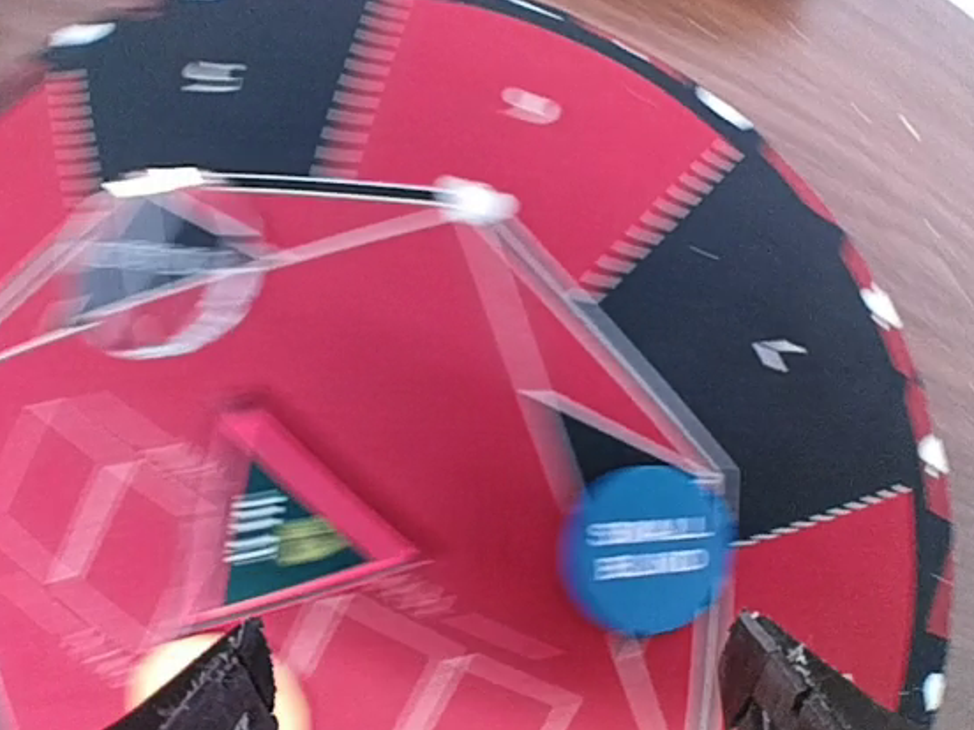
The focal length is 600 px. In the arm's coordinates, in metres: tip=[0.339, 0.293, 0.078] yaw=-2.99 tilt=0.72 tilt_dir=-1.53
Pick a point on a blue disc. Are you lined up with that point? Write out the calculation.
Blue disc: at (648, 535)
Spot straight below the gripper: (482, 609)
Offset right in the picture ≈ 0.047 m
Offset up in the picture ≈ 0.019 m
Picture right, in the arm's axes = (cos(yaw), sin(yaw)) = (cos(-2.99), sin(-2.99)) = (-0.989, -0.151)
Picture up, in the arm's axes = (-sin(yaw), cos(yaw)) = (0.151, -0.989)
Move = offset right × picture right + offset up × picture up = 0.047 × (-0.989, -0.151) + 0.019 × (0.151, -0.989) = (-0.044, -0.026) m
Goal = tip + move = (0.339, 0.293) + (-0.044, -0.026) = (0.295, 0.267) m
Distance to move = √((-0.044)² + (-0.026)²) = 0.051 m
Lined up (within 0.02 m)? 0.051 ≥ 0.02, so no
